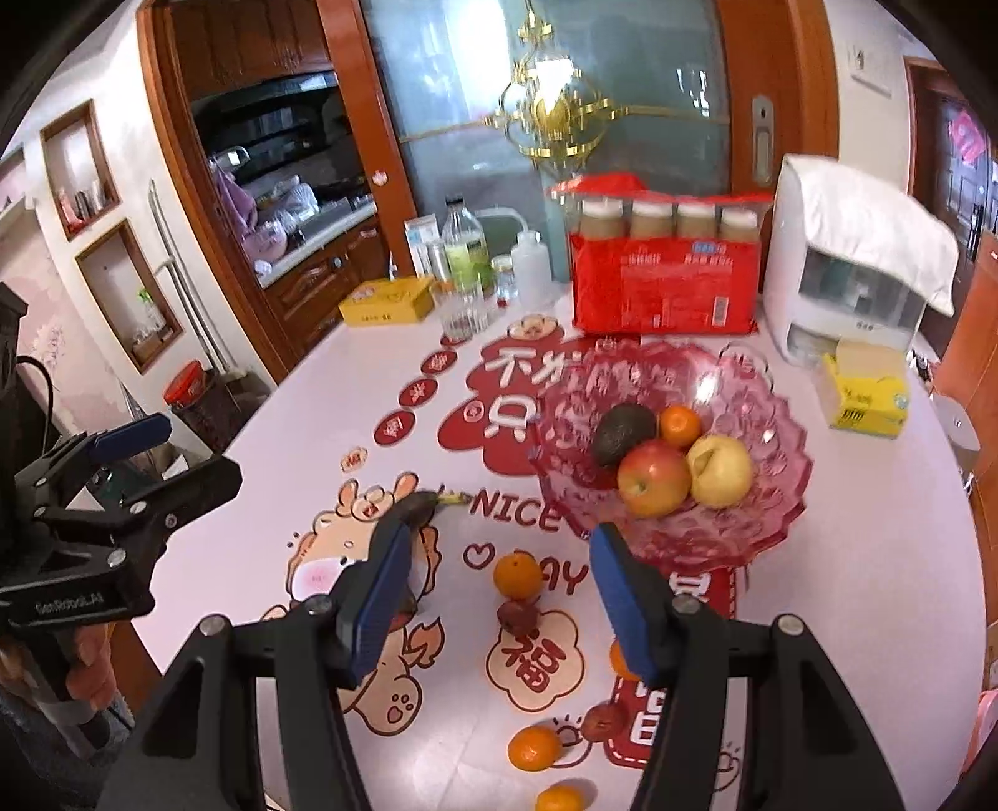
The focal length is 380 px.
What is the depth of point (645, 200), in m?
0.404
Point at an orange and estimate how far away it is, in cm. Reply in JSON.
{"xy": [679, 426], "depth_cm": 35.6}
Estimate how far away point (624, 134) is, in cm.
45.2
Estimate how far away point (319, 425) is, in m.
0.511
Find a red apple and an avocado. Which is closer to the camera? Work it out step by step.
Red apple: at (654, 478), depth: about 30.1 cm
Avocado: at (622, 433), depth: about 34.3 cm
Depths: 30.1 < 34.3
Answer: red apple
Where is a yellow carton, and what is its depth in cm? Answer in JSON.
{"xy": [387, 301], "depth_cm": 64.0}
